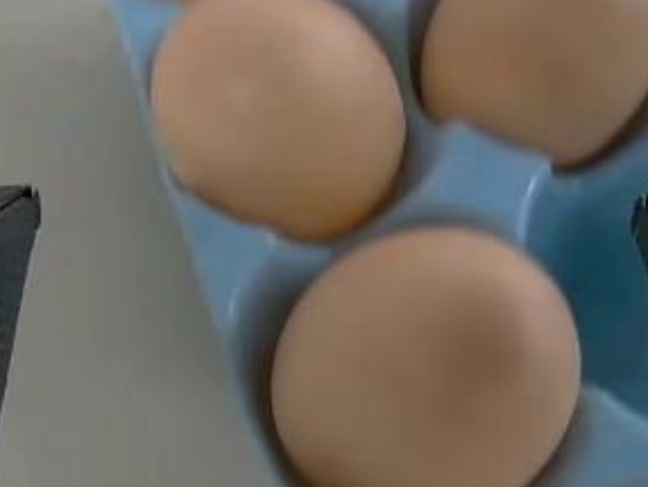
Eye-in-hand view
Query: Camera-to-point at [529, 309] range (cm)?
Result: About 12.1 cm.
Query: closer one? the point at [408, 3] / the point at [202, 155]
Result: The point at [202, 155].
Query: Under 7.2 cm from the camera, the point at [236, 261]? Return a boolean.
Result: False
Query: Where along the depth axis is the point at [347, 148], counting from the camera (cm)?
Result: About 13.3 cm.
